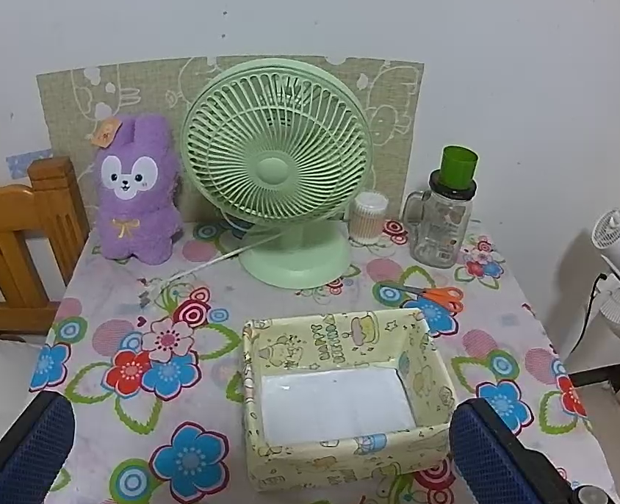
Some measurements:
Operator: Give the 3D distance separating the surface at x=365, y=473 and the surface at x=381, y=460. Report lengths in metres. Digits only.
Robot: 0.030
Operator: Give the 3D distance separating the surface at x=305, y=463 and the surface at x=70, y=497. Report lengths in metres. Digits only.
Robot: 0.253
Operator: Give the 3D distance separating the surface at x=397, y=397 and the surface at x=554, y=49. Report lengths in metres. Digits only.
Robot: 0.625
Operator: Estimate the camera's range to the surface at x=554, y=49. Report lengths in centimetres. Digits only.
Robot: 64.2
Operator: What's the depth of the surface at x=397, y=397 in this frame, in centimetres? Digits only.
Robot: 50.2
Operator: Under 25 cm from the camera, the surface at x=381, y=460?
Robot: No
